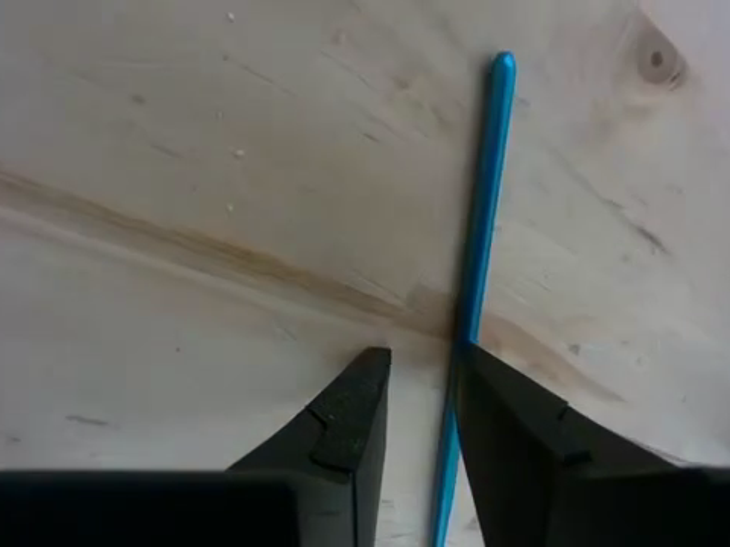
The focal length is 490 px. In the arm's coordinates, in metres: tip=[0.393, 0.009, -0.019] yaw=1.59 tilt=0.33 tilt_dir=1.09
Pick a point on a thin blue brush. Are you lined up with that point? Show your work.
Thin blue brush: pixel (502, 67)
Going straight down, the gripper lands at: (414, 355)
Offset right in the image ≈ 0.014 m
Offset up in the image ≈ 0.061 m
Image right, in the arm's axes = (cos(yaw), sin(yaw)) = (cos(1.59), sin(1.59)) = (-0.019, 1.000)
Image up, in the arm's axes = (-sin(yaw), cos(yaw)) = (-1.000, -0.019)
Move = offset right * image right + offset up * image up = 0.014 * (-0.019, 1.000) + 0.061 * (-1.000, -0.019) = (-0.061, 0.013) m
Goal = tip + move = (0.393, 0.009) + (-0.061, 0.013) = (0.332, 0.022) m
Distance to move = sqrt((-0.061)^2 + 0.013^2) = 0.062 m
Lined up (within 0.02 m)? 0.062 >= 0.02, so no
